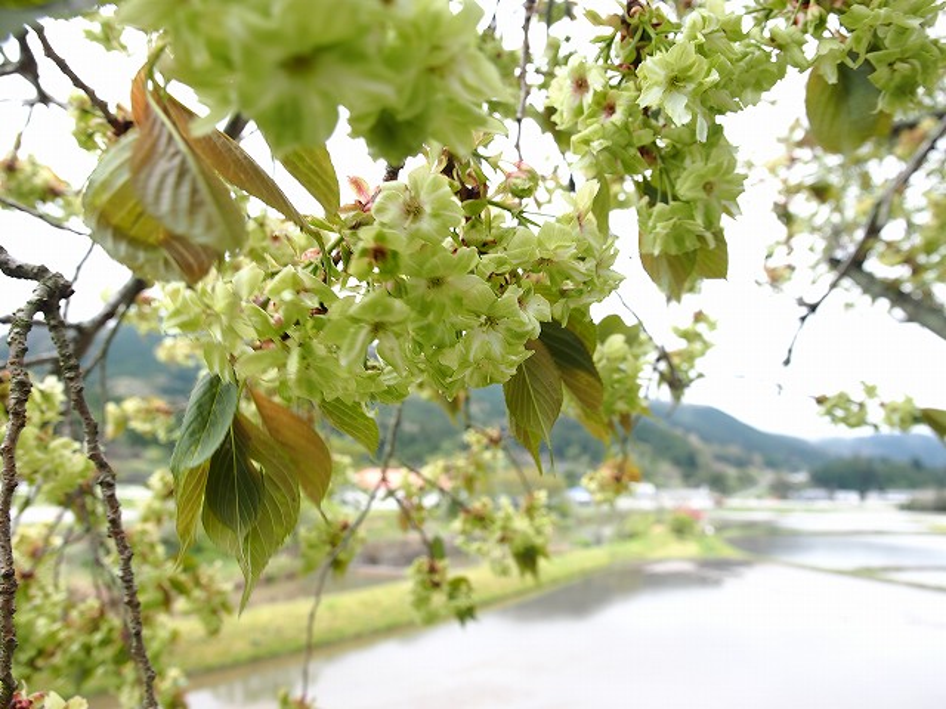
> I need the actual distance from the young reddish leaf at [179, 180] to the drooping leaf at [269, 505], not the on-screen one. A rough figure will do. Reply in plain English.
Somewhere around 173 mm.
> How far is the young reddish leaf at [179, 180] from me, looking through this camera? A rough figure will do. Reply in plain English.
I'd say 332 mm.
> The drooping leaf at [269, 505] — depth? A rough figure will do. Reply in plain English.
429 mm, roughly.
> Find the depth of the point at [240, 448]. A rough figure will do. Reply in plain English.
The depth is 428 mm.
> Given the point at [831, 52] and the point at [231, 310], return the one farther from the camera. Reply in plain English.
The point at [831, 52] is the more distant one.
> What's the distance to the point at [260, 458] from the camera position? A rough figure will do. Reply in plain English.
Estimated at 431 mm.
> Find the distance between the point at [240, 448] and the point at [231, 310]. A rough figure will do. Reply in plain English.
About 81 mm.
